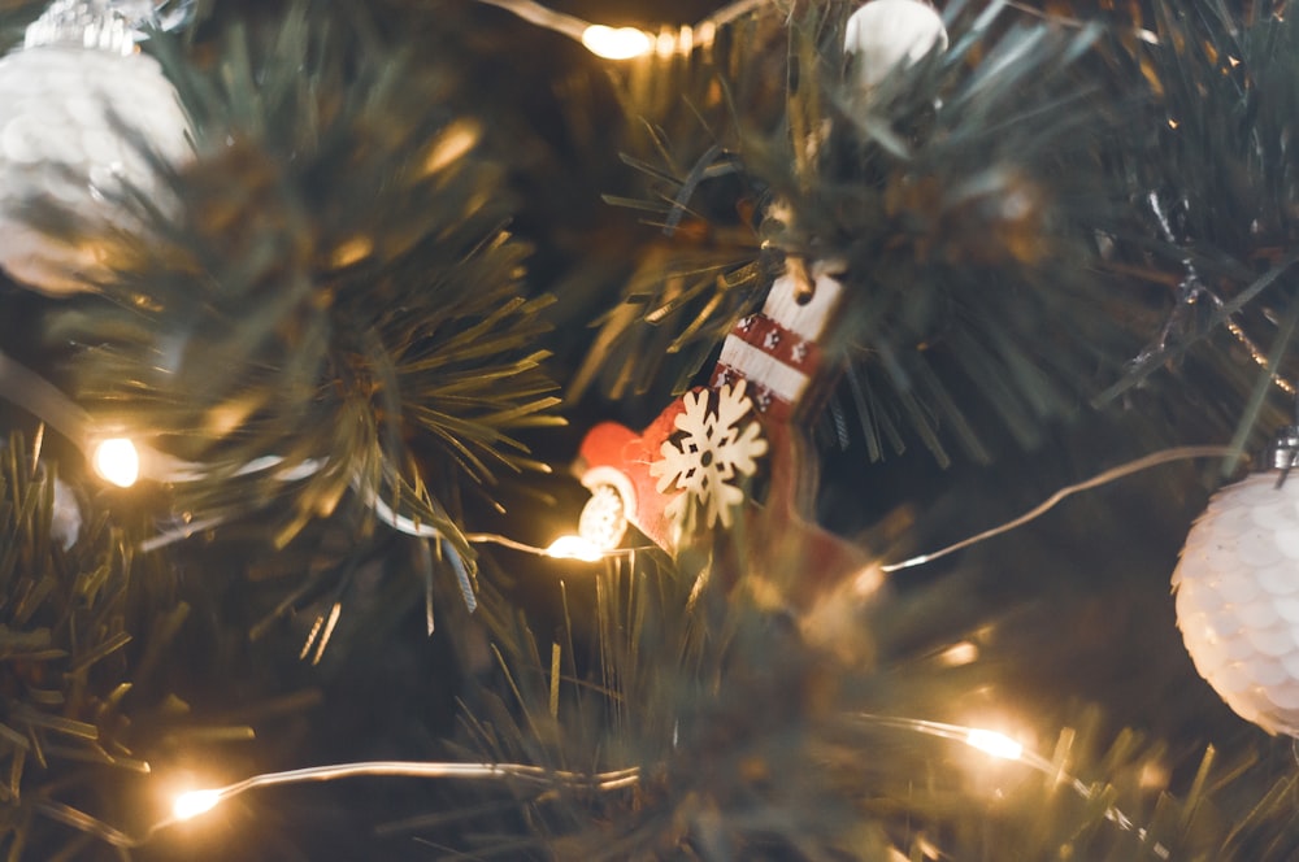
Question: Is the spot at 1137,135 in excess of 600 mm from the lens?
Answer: no

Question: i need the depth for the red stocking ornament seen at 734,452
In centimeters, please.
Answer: 34.4

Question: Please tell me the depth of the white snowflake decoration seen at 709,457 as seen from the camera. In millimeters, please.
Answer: 350

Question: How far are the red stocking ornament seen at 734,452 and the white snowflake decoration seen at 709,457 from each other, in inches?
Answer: 0.3

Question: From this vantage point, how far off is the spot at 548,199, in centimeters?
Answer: 38.5

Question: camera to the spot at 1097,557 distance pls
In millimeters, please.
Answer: 426

